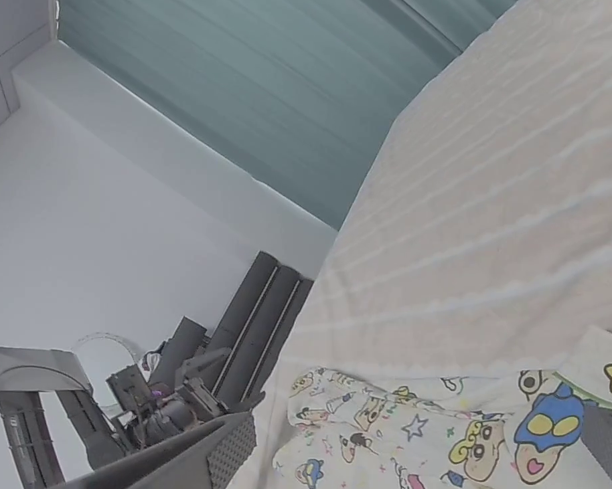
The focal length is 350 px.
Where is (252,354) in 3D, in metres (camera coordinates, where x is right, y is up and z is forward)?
(-0.345, -0.673, 2.145)

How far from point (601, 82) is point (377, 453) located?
46.2cm

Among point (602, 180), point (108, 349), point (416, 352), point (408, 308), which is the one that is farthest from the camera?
point (108, 349)

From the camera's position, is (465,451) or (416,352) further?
(416,352)

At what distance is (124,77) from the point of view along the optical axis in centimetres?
232.9

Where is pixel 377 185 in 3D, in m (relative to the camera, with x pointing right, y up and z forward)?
(0.203, 0.170, 0.978)

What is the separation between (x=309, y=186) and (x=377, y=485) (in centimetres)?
228.5

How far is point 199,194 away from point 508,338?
7.973 feet

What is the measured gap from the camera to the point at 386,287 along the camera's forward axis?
0.51 meters

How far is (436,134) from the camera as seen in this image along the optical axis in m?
0.75

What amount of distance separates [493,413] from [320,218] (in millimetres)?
2503

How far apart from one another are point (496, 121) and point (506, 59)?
0.851 ft

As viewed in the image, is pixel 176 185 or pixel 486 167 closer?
pixel 486 167

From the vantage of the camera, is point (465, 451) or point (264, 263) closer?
point (465, 451)

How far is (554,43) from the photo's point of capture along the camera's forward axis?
430 mm

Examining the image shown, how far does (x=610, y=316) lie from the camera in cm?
15.1

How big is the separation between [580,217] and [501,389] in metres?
0.15

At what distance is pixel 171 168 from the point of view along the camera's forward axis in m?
2.42

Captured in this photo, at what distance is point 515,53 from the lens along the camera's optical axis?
57.3cm

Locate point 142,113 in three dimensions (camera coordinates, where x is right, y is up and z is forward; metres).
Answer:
(-1.230, 0.926, 2.446)

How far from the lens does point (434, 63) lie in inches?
52.82

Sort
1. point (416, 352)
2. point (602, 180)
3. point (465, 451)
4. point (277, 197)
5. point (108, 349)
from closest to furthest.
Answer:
point (465, 451)
point (602, 180)
point (416, 352)
point (108, 349)
point (277, 197)

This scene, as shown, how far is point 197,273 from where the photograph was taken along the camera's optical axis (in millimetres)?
2376
